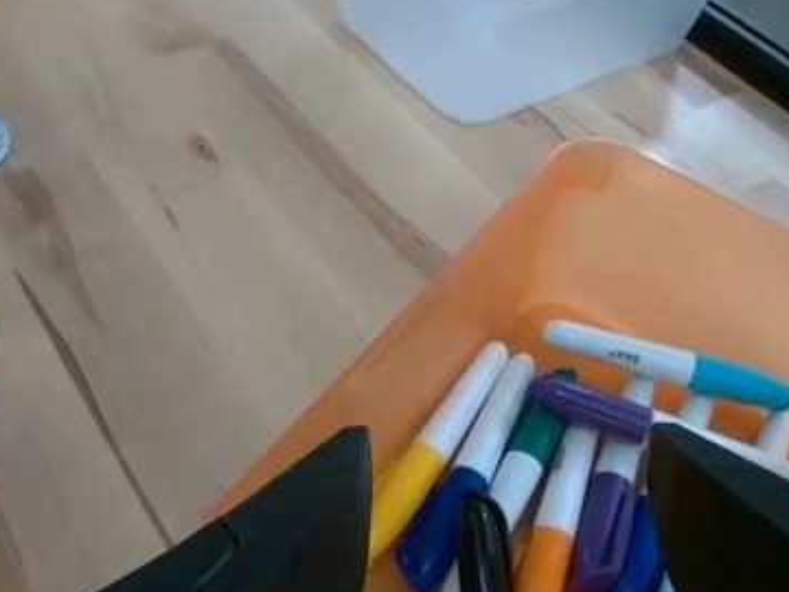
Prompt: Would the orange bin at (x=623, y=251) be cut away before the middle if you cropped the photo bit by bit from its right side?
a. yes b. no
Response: a.

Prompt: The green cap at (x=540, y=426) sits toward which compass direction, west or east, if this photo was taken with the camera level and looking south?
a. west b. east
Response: a.

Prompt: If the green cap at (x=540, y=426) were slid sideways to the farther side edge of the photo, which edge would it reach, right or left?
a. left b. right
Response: a.

